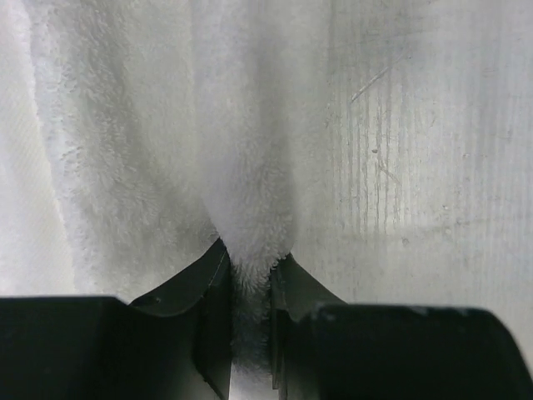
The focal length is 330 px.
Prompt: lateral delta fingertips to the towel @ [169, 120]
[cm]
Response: Approximately 4.1 centimetres left.

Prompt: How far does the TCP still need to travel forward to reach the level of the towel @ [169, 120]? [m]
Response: Roughly 0.048 metres ahead of the tips.

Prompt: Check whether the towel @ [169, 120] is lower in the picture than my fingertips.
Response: No.

